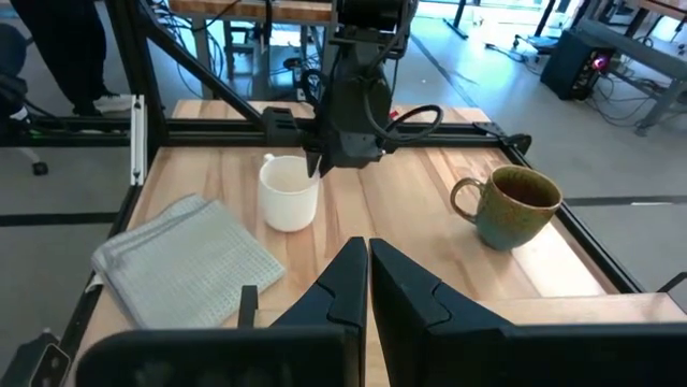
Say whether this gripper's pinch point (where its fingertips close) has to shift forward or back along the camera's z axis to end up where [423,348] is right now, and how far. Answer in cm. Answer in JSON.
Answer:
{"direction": "back", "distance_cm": 4.6}

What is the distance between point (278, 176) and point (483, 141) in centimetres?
51.8

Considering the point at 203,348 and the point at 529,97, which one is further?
the point at 529,97

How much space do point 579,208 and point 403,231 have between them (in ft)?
6.818

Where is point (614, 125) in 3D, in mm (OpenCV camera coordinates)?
(2431, -609, 3092)

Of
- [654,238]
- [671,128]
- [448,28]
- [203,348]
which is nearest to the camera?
[203,348]

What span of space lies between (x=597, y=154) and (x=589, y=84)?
3.985 feet

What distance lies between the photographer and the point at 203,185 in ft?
2.000

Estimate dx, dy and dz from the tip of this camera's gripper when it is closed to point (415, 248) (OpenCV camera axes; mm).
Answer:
(106, 69, 446)

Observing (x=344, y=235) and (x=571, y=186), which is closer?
(x=344, y=235)

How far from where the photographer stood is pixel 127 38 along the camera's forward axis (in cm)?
54.0

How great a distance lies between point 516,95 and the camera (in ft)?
11.066

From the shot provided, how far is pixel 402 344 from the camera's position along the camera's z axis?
0.243 ft

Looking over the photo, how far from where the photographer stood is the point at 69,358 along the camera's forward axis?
0.358 m

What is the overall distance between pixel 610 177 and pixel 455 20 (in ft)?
10.796

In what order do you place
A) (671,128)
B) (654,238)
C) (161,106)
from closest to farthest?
(161,106) < (654,238) < (671,128)

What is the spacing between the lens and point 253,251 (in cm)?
50.5

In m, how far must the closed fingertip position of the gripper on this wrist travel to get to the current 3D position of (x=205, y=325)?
0.376

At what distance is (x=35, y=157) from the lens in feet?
5.932

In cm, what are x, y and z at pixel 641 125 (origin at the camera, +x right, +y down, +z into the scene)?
(264.0, -60.2, 305.5)

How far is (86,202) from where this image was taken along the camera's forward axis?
1.635m

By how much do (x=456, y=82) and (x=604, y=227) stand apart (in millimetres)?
1960

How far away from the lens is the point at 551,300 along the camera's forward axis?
327mm

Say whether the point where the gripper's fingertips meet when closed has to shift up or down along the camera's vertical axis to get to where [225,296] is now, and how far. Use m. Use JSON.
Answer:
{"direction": "down", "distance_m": 0.112}

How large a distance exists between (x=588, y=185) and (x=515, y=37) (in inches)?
118.08

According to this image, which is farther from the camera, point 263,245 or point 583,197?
point 583,197

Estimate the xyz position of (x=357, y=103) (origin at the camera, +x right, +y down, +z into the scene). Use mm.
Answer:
(15, -85, 333)
